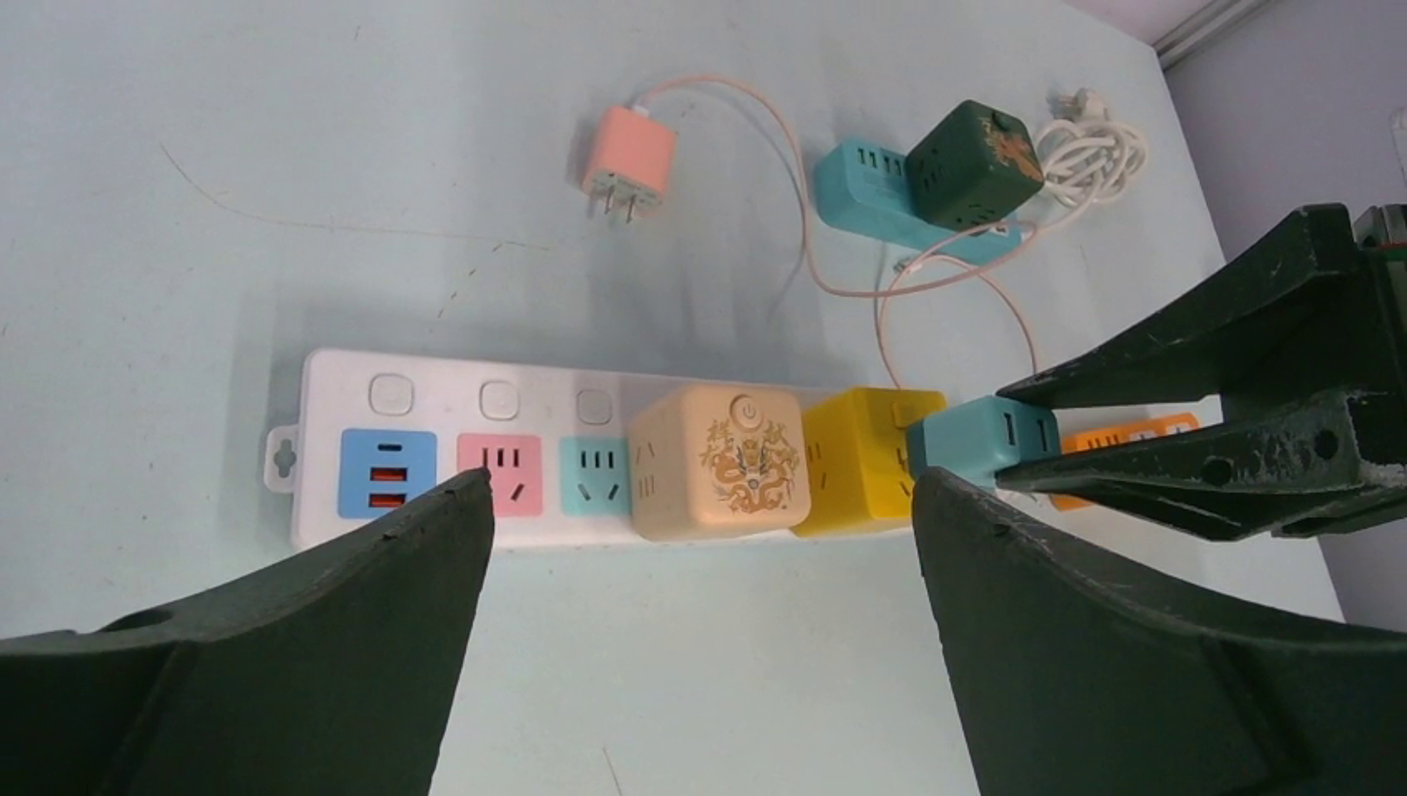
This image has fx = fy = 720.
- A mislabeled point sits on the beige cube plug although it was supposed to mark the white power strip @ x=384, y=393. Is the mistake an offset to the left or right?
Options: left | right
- right
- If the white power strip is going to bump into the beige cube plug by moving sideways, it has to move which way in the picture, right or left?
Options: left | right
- right
